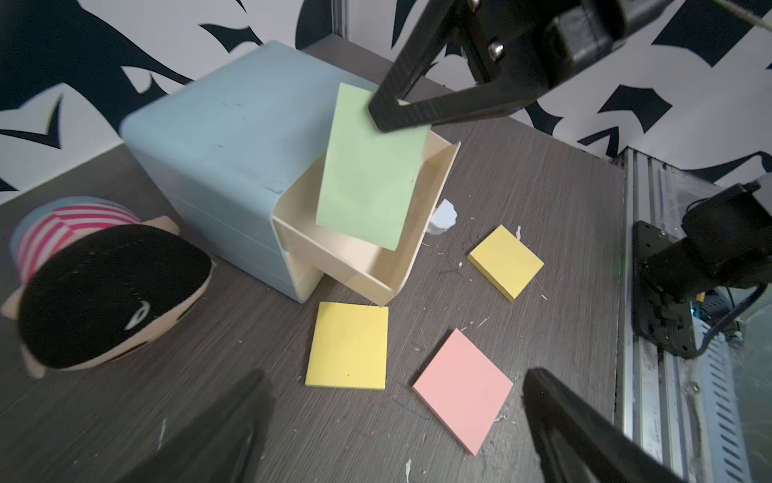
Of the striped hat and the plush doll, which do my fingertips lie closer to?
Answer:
plush doll
